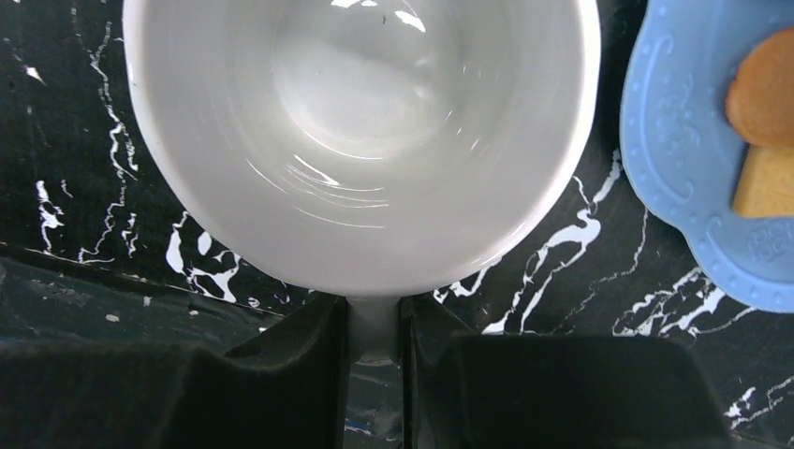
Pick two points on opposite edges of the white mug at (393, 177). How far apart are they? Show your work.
True size ~ 8.6 cm
Endpoints: (166, 177), (568, 177)
Size in pixels = 568 - 166 = 402 px
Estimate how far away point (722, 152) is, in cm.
17.2
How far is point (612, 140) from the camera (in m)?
0.177
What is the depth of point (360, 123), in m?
0.129
